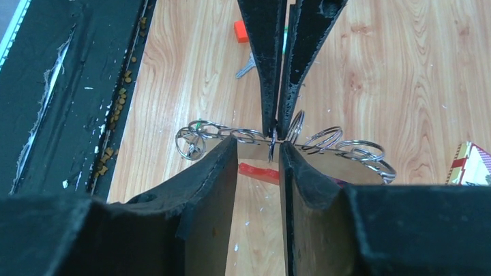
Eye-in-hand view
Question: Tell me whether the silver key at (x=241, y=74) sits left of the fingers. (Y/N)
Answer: Y.

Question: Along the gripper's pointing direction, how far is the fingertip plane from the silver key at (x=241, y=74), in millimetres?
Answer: 187 mm or so.

